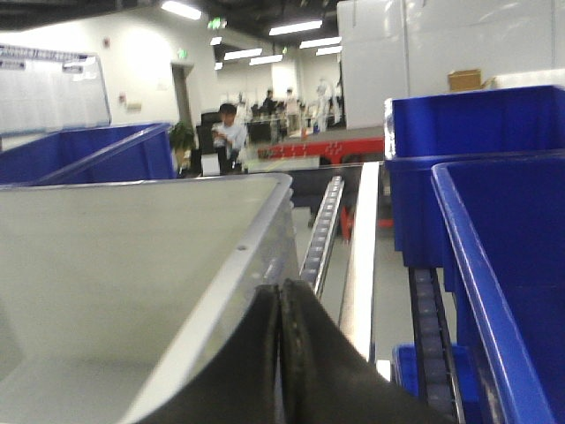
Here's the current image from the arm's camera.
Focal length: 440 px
What's the distance between the surface at 470,282 and the surface at 530,109?
[1] 28.9 inches [2] 17.1 inches
1
is the surface at 246,297 further away than 20 inches from cam
[1] Yes [2] No
2
distance from camera to the surface at 71,146?
[1] 28.8 inches [2] 18.1 inches [3] 45.7 inches
3
